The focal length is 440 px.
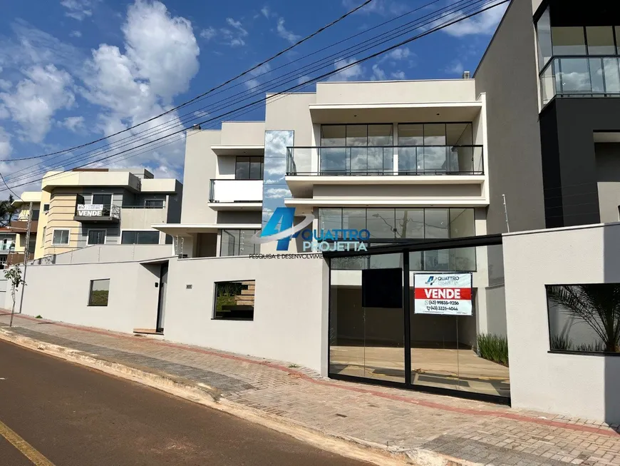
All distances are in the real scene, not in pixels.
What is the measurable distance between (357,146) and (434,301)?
10.5 meters

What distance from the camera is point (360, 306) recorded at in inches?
418

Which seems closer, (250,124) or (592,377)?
(592,377)

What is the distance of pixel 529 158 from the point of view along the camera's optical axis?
13039 mm

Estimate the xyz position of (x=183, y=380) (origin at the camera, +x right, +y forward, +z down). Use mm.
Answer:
(-2669, 9383, 3113)

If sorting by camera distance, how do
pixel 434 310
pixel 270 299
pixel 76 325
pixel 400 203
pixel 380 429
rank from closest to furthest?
pixel 380 429 < pixel 434 310 < pixel 270 299 < pixel 400 203 < pixel 76 325

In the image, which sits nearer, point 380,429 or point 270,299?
point 380,429

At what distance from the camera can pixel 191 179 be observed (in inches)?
950

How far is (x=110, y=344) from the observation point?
15.2m

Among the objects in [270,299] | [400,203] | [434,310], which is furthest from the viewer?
[400,203]

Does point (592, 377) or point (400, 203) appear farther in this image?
point (400, 203)

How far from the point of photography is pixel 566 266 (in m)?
7.37

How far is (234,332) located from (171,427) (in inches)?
274

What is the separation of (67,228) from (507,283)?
3901 cm

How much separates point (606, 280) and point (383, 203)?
11.4 meters

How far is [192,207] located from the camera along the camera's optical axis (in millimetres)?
23703

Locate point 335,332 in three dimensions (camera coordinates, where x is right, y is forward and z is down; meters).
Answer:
(0.63, 11.05, 2.46)

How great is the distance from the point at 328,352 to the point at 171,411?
4.28 metres

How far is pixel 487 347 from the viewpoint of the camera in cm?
857

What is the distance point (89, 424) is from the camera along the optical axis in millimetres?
6629

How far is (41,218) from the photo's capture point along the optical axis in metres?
41.9

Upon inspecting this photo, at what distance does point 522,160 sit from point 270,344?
9.35 m

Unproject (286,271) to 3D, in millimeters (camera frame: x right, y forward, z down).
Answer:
(-664, 12359, 1070)
